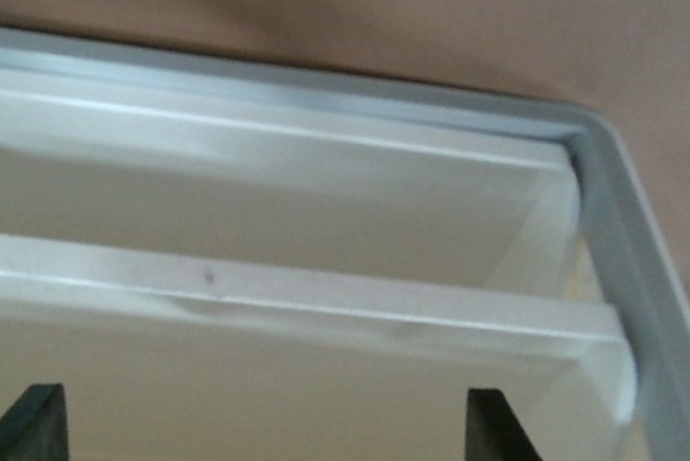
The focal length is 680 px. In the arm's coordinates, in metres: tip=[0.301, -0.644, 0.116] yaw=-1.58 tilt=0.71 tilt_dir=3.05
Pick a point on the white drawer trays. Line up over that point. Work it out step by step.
White drawer trays: at (197, 286)
Spot straight below the gripper: (277, 314)
Error right in the image ≈ -0.021 m
Error up in the image ≈ 0.010 m
Image right, in the arm's axes = (cos(yaw), sin(yaw)) = (cos(-1.58), sin(-1.58)) = (-0.009, -1.000)
Image up, in the arm's axes = (-sin(yaw), cos(yaw)) = (1.000, -0.009)
Move = error right × image right + error up × image up = -0.021 × (-0.009, -1.000) + 0.010 × (1.000, -0.009) = (0.010, 0.021) m
Target = tip + move = (0.301, -0.644) + (0.010, 0.021) = (0.311, -0.623) m
Distance to move = √(0.010² + 0.021²) = 0.023 m
Lined up before moving (within 0.02 m)? 0.023 ≥ 0.02, so no
